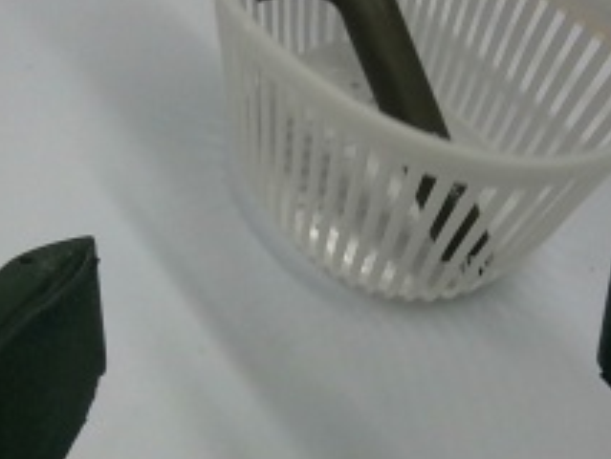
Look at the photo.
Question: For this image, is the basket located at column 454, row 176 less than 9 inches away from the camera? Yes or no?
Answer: Yes.

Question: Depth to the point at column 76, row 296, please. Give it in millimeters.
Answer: Roughly 82 millimeters.

